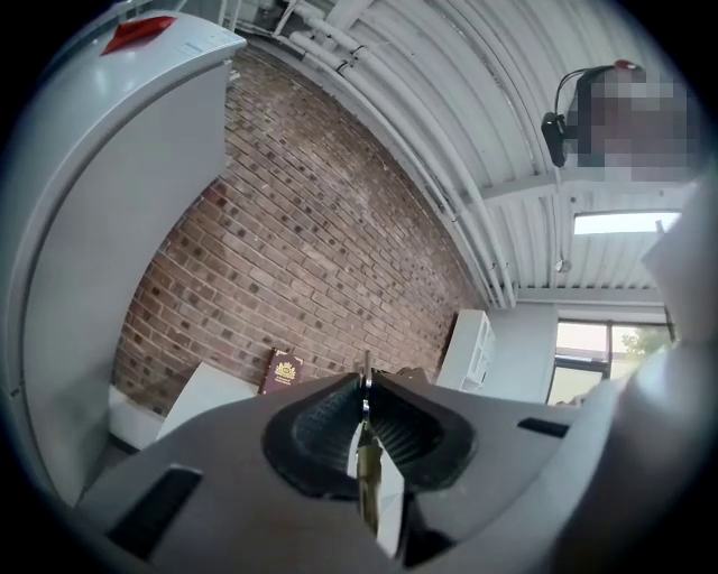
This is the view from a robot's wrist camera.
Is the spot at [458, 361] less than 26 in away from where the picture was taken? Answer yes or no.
no
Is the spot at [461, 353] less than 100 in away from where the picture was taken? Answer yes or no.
yes
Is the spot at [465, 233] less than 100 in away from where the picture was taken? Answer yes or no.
yes
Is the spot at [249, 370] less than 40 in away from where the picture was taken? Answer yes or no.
yes
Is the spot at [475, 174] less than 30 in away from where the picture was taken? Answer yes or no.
no
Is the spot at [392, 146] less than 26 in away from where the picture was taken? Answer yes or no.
no
